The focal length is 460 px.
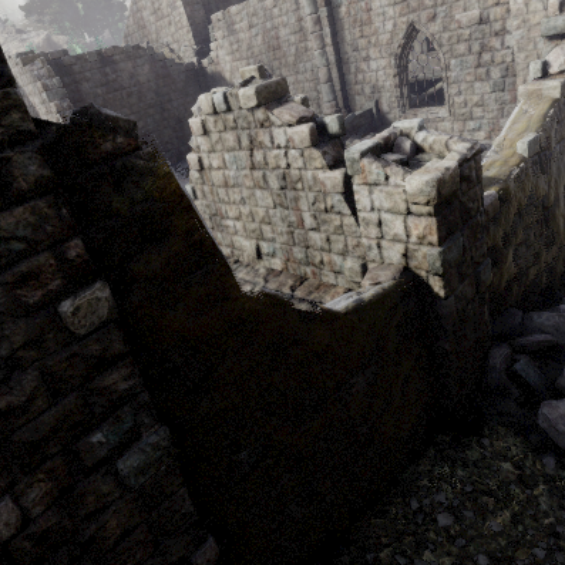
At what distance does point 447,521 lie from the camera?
6697 millimetres

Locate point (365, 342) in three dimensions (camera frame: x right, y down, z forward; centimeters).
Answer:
(107, 75, 619)

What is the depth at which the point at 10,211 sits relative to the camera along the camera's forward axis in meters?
2.90

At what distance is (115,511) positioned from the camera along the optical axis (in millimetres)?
3947

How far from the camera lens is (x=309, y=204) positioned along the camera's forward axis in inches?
329

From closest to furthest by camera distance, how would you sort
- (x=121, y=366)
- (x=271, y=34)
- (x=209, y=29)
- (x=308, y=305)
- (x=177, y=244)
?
(x=121, y=366), (x=177, y=244), (x=308, y=305), (x=271, y=34), (x=209, y=29)

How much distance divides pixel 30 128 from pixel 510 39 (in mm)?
14591

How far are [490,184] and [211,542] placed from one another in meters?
7.20

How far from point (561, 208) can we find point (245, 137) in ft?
23.4

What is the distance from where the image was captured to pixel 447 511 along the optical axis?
683cm

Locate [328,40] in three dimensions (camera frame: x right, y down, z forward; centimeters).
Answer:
(179, -959, 1705)

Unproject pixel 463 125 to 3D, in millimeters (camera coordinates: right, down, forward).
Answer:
(6193, -5440, 15394)

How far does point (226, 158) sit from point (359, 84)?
10497mm

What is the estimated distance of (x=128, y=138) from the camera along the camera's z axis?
3.61m

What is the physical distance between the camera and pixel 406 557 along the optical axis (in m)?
6.39

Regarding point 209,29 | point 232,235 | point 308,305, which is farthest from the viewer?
point 209,29

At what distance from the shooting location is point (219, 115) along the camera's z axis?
8.95 m

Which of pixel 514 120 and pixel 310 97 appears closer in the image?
pixel 514 120

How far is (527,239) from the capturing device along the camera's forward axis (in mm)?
9316

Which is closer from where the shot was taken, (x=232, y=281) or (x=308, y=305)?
(x=232, y=281)

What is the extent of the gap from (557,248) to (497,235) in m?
2.98

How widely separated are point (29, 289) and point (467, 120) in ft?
51.0

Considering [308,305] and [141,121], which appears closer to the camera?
[308,305]
